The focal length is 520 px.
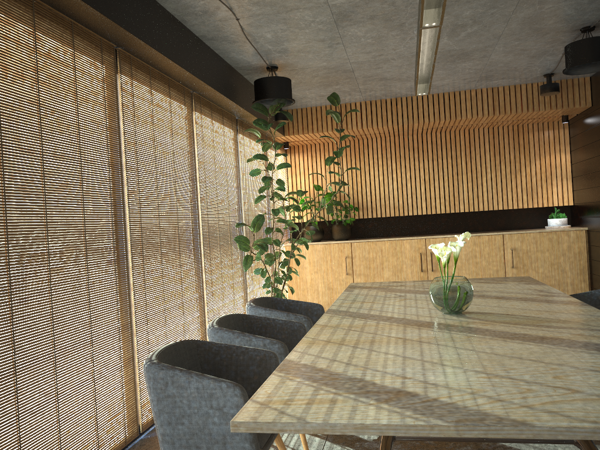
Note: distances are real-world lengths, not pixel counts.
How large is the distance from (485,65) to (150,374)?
5.83 metres

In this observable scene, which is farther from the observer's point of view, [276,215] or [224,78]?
[276,215]

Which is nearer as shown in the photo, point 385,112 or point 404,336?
point 404,336

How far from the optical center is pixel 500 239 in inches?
330

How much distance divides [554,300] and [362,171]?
5898 millimetres

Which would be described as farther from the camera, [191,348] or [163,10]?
[163,10]

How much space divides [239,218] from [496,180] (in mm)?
4905

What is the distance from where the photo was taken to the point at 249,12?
4583mm

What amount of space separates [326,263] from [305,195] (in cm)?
145

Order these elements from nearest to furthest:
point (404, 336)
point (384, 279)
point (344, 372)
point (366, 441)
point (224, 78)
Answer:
point (344, 372)
point (404, 336)
point (366, 441)
point (224, 78)
point (384, 279)

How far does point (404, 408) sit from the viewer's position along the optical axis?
181 cm

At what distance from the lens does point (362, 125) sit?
8275 millimetres

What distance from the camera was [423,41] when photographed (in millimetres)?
3827

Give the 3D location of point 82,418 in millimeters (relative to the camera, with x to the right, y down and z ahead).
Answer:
(-1410, 1258, 3376)

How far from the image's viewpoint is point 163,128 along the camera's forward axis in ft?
15.7

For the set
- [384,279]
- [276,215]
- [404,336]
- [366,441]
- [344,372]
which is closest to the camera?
[344,372]

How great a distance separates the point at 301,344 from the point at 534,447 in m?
1.88

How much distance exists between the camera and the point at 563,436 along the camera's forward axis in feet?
5.18

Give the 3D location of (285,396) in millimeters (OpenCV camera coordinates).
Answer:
(-56, 668, 2025)

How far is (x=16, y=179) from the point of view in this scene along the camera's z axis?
2929 millimetres

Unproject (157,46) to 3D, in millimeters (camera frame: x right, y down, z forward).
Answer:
(-1155, -1450, 4224)

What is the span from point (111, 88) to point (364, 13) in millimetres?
2370

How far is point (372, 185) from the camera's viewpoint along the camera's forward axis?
939 centimetres
